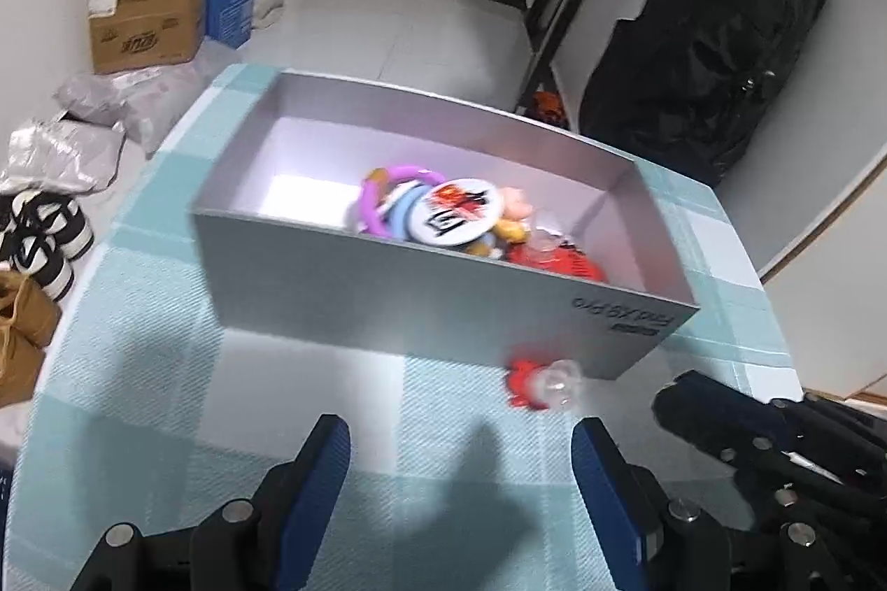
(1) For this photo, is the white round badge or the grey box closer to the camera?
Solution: The grey box, by the look of it.
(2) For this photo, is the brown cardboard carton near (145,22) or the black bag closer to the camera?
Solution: The black bag, by the look of it.
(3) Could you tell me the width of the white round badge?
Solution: 4.3 cm or so.
